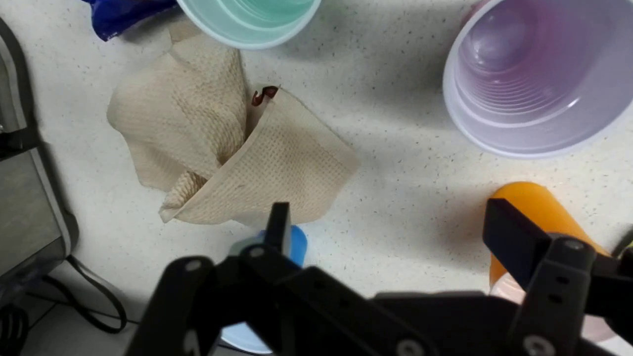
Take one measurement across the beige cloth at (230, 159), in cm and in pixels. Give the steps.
Physical size ~ 20.2 cm
Edge pixels: (136, 73), (299, 223)
Apparent size = sqrt((299 - 136)**2 + (223 - 73)**2) = 222 px
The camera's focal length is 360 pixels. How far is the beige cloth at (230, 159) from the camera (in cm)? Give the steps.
Distance from the camera = focal length * physical size / apparent size = 360 * 20.2 / 222 = 32.8 cm
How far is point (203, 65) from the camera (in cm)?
31.8
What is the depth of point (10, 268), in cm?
41.8
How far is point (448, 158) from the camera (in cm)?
33.6
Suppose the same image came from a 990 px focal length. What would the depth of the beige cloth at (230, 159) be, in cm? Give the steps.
Distance from the camera = focal length * physical size / apparent size = 990 * 20.2 / 222 = 90.1 cm
